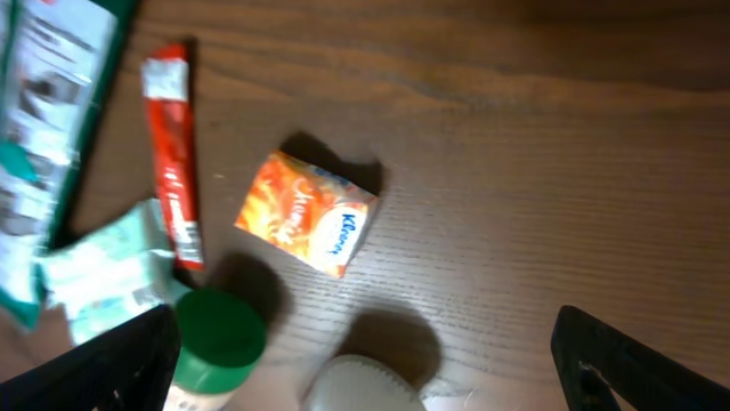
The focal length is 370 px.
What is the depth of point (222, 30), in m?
0.23
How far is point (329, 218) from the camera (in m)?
0.21
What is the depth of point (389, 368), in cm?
25.5
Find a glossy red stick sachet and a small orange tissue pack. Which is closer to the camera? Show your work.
Glossy red stick sachet: pixel (165, 66), depth ≈ 23.3 cm
Small orange tissue pack: pixel (308, 210), depth ≈ 21.1 cm
Comparison: 21.1 < 23.3
Closer: small orange tissue pack
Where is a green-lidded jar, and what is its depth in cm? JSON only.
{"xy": [219, 323], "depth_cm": 23.9}
